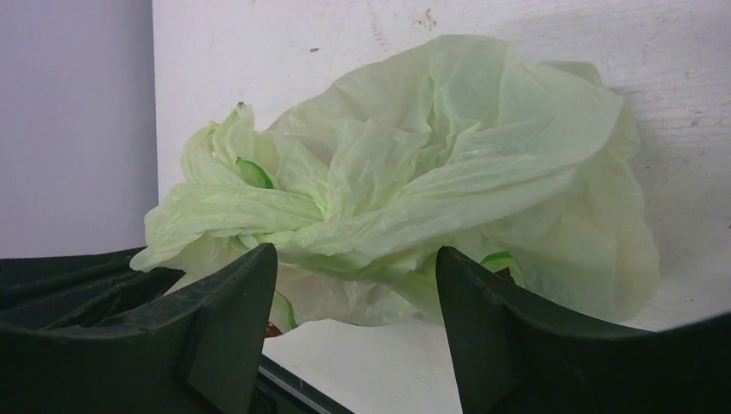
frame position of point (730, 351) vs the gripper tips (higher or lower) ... Lower.
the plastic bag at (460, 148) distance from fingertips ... 2.3in.
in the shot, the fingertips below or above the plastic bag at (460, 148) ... Below.
